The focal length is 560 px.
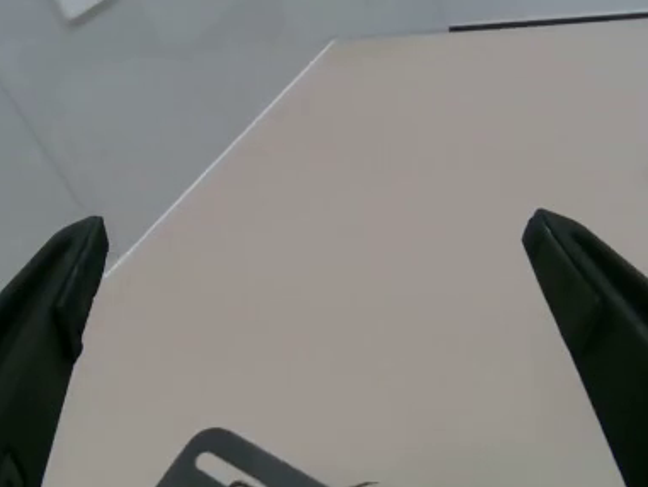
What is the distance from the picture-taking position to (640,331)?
0.094 metres

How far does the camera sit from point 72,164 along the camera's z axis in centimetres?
65.0

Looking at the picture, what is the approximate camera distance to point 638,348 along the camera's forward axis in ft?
0.307

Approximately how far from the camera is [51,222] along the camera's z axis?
62.6cm

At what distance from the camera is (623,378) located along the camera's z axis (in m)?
0.098
